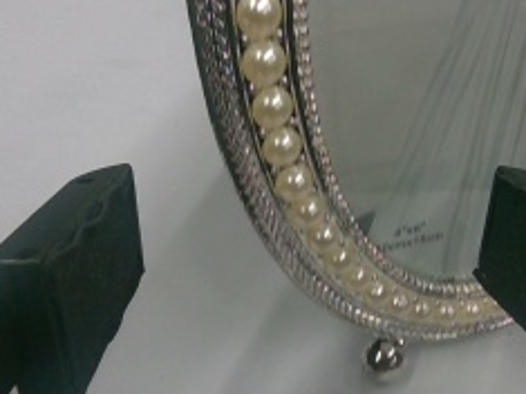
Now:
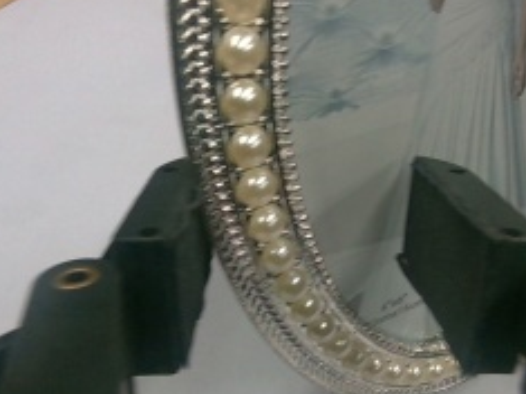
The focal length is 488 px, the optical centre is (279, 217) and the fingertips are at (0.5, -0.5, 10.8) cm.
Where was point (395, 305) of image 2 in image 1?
[410, 233]
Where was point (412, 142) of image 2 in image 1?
[452, 46]
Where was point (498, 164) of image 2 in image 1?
out of view
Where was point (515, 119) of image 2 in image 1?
out of view
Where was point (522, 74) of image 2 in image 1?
out of view
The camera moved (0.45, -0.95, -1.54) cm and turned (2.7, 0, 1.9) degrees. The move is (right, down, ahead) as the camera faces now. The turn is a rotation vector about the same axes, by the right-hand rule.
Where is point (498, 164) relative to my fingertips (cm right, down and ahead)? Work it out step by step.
Match in image 1: out of view, so can't triangulate
Depth ≈ 13.2 cm
Right of the camera = (x − centre x) × depth ÷ focal length = (498 − 279) × 13.2 ÷ 488 = 5.9 cm
Down from the camera = (y − centre y) × depth ÷ focal length = (164 − 217) × 13.2 ÷ 488 = -1.4 cm
Offset = (right, down, depth) − fingertips = (5.9, -1.4, 13.2) − (0.5, -0.5, 10.8) = (5.4, -0.9, 2.4) cm
Between the fingers? no
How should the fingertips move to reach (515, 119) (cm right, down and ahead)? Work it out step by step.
Match in image 1: out of view, so can't triangulate
Depth ≈ 13.0 cm
Right of the camera = (x − centre x) × depth ÷ focal length = (515 − 279) × 13.0 ÷ 488 = 6.3 cm
Down from the camera = (y − centre y) × depth ÷ focal length = (119 − 217) × 13.0 ÷ 488 = -2.6 cm
Offset = (right, down, depth) − fingertips = (6.3, -2.6, 13.0) − (0.5, -0.5, 10.8) = (5.8, -2.1, 2.2) cm
Between the fingers? no
